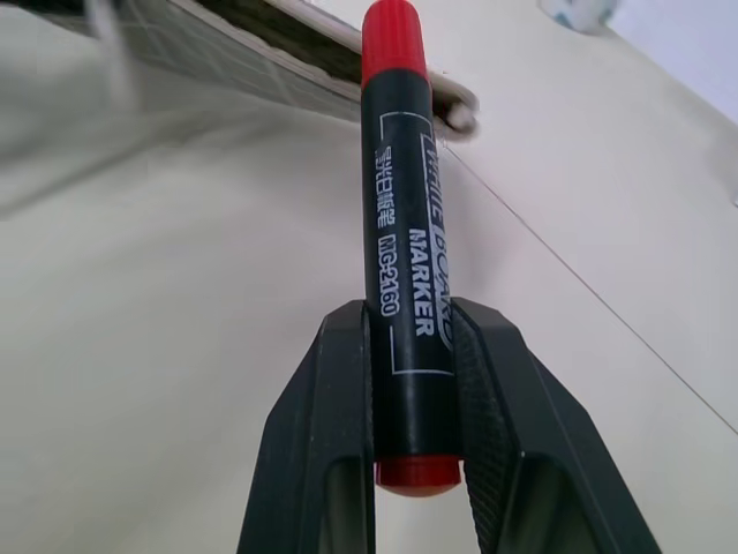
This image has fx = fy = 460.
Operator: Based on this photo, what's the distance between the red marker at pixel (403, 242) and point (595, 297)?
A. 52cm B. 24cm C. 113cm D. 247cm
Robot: B
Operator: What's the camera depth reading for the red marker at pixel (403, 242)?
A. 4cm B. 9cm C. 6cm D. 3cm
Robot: B
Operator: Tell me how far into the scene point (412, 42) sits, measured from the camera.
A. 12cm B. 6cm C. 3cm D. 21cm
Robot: A
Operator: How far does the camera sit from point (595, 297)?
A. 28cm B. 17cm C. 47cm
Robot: A
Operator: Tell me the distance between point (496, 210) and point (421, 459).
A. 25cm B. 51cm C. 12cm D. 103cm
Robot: A
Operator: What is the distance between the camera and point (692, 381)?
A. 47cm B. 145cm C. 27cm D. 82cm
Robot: C
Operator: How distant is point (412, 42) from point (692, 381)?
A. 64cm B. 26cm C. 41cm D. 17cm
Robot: B
